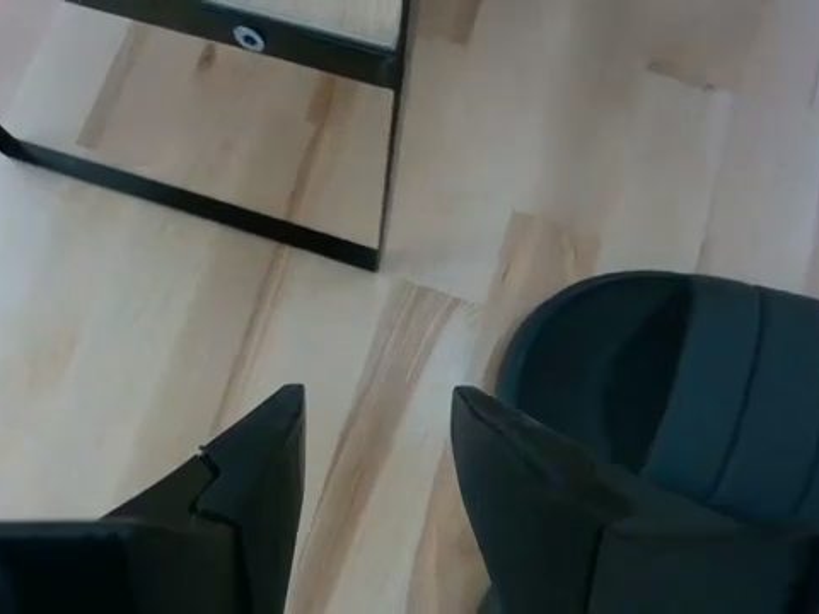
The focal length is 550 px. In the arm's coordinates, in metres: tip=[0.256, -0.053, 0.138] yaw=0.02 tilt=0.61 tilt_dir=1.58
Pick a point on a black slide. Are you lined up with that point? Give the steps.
Black slide: pixel (697, 372)
Where the gripper would land if lowered vertically: (350, 438)
Error right in the picture ~ 0.120 m
Error up in the picture ~ 0.020 m
Picture right, in the arm's axes = (cos(yaw), sin(yaw)) = (cos(0.02), sin(0.02)) = (1.000, 0.020)
Picture up, in the arm's axes = (-sin(yaw), cos(yaw)) = (-0.020, 1.000)
Move = error right * picture right + error up * picture up = 0.120 * (1.000, 0.020) + 0.020 * (-0.020, 1.000) = (0.120, 0.022) m
Target = tip + move = (0.256, -0.053) + (0.120, 0.022) = (0.376, -0.031) m
Distance to move = sqrt(0.120**2 + 0.022**2) = 0.122 m
Lined up (within 0.02 m)? 0.122 >= 0.02, so no
